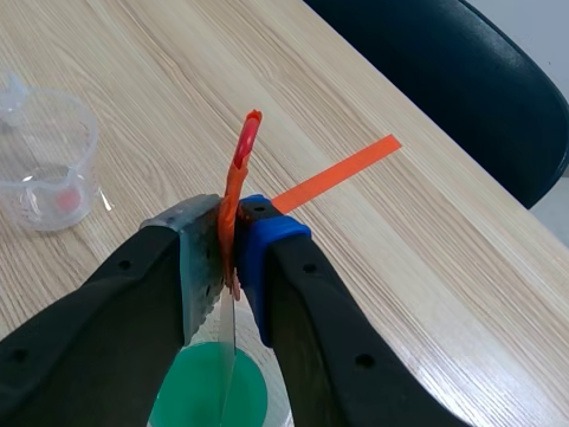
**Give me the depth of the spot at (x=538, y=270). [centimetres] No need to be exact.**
Around 47 cm.

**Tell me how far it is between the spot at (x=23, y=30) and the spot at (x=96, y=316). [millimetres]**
The distance is about 537 mm.

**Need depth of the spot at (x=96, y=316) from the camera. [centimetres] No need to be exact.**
Estimated at 7 cm.

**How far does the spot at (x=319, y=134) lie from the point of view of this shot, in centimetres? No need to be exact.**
It's about 50 cm away.

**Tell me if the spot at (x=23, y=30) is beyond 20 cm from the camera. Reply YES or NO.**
YES

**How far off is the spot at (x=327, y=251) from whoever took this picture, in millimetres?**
430 mm from the camera.

